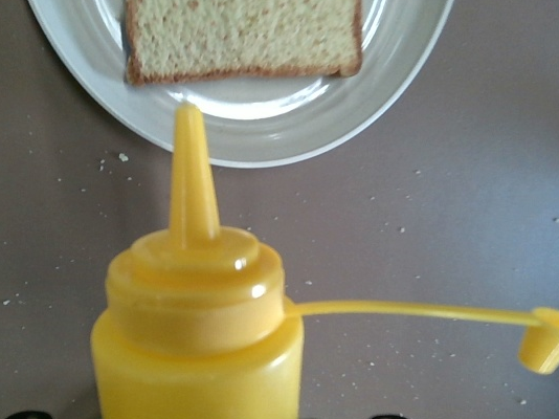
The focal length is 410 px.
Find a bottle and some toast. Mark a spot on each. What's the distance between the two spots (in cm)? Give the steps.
Bottle: pixel (198, 354), depth: about 7.9 cm
Toast: pixel (243, 32), depth: about 18.8 cm
Gap in the image plane: about 12.2 cm
Depth gap = 18.8 - 7.9 = 10.9 cm
Straight-line distance = sqrt(gap in the image plane^2 + depth gap^2) = sqrt(12.2^2 + 10.9^2) = 16.4 cm
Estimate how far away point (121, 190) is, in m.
0.227
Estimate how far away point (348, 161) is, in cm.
24.7
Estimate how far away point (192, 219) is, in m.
0.160
